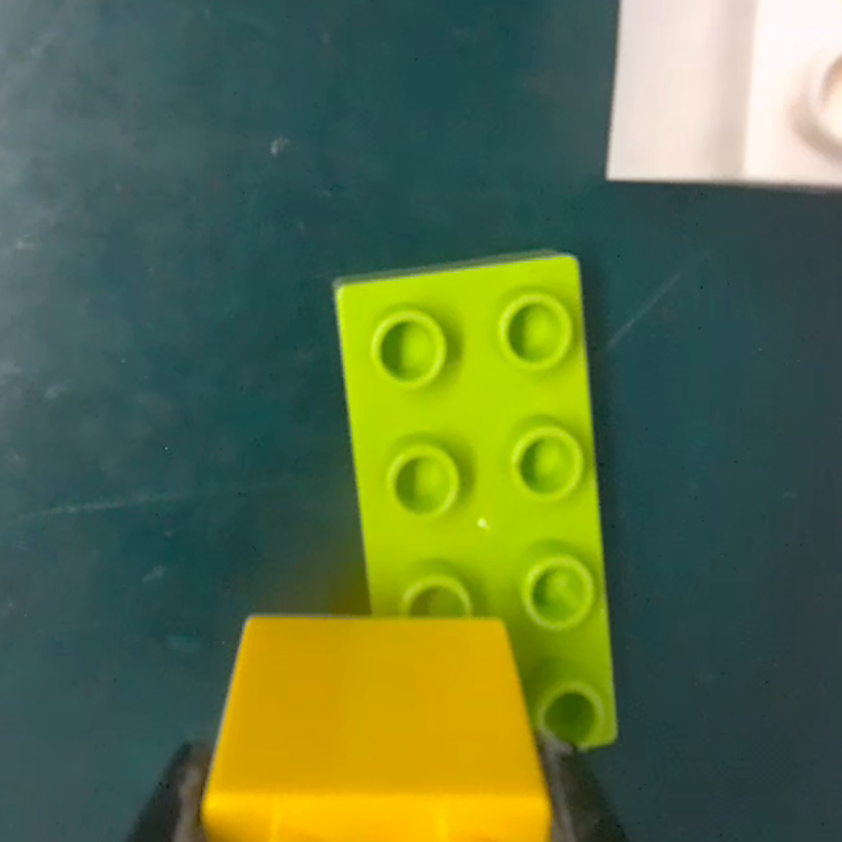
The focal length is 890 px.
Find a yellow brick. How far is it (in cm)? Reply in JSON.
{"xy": [378, 799], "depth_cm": 7.9}
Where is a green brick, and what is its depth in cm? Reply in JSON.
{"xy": [466, 339], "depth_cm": 11.4}
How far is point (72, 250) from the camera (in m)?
0.121
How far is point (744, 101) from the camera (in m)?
0.091
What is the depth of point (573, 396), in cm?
11.6
